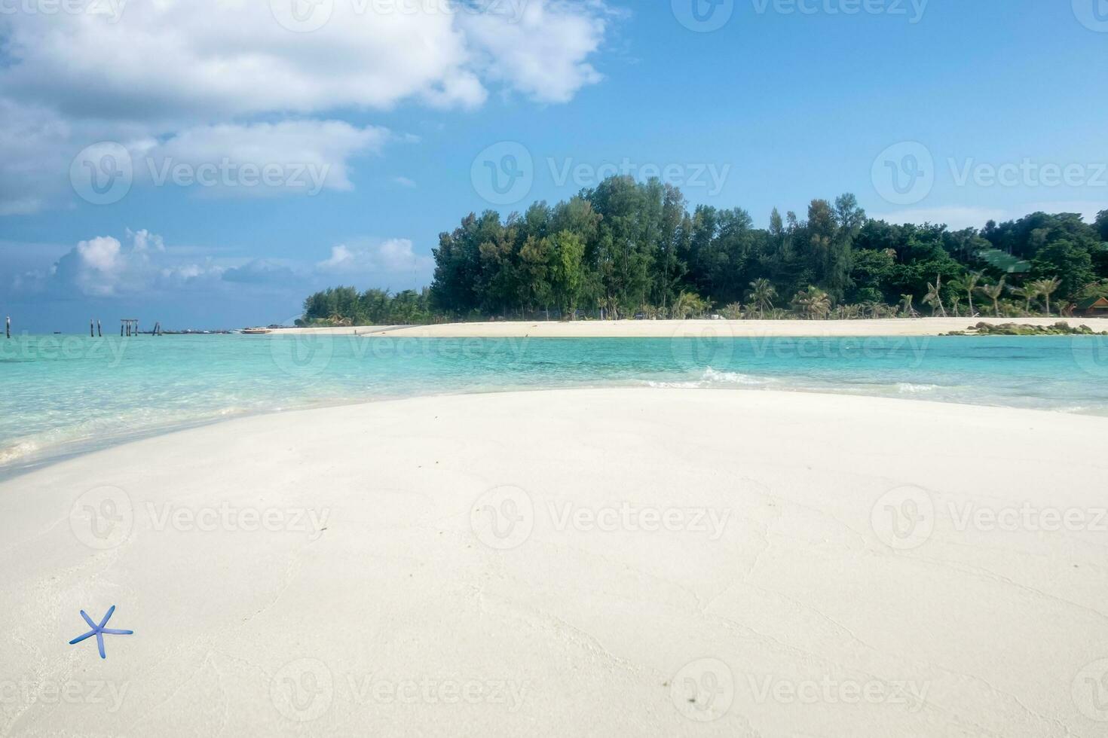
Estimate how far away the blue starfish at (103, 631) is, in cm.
234.4
